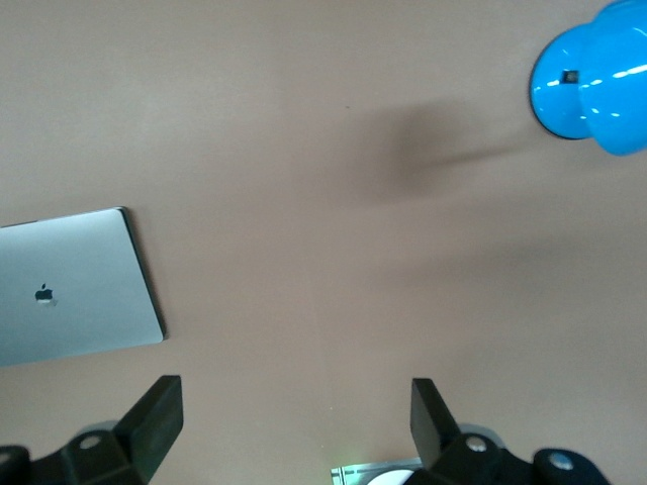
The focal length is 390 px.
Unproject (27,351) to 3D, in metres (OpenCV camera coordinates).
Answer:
(-0.459, 0.165, 0.596)

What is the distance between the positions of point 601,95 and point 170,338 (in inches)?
23.63

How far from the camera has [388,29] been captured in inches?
19.29

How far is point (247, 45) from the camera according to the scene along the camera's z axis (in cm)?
49.4

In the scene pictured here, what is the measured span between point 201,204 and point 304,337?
250 mm

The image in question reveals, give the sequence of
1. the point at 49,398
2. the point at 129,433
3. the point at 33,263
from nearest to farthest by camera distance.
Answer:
the point at 129,433 < the point at 33,263 < the point at 49,398

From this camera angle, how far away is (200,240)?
0.559 m

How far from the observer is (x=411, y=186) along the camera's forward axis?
541mm

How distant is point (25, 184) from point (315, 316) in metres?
0.448

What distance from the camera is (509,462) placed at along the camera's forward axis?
102 mm

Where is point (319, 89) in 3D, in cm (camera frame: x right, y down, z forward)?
(-0.8, -20.1, 50.7)

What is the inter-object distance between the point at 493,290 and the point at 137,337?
0.541 m

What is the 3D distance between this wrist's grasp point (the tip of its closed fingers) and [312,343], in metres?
0.449

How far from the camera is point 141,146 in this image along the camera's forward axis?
0.524 m

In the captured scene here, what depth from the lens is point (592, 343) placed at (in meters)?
0.607

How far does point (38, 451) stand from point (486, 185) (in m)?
0.833

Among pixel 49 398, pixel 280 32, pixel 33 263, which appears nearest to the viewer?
pixel 280 32

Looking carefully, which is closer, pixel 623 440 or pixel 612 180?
pixel 612 180

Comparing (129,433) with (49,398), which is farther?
(49,398)

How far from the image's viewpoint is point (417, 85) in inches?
19.97

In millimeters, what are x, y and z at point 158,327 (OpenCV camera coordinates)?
(-253, 126, 586)

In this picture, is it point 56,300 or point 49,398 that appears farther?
point 49,398

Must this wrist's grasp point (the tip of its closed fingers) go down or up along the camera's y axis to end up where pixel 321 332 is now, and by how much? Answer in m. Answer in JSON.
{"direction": "down", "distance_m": 0.076}

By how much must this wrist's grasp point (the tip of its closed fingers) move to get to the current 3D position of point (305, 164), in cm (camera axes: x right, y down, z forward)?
(-1.7, -16.8, 36.8)

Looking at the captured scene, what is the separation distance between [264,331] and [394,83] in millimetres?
399

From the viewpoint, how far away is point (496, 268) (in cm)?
57.3

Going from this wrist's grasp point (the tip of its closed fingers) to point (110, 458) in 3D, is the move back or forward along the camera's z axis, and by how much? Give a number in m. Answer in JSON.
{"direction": "back", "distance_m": 0.064}
